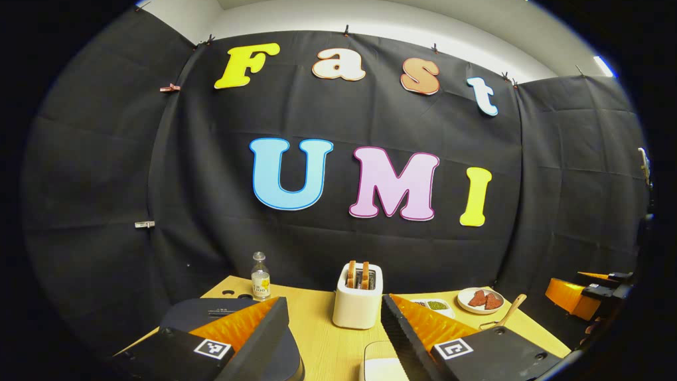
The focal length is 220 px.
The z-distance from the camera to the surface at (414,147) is 78.0 cm.
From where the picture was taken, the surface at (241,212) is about 79.0 cm away.
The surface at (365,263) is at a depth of 57.5 cm.
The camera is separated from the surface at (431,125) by 76.7 cm.
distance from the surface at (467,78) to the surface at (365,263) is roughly 105.8 cm
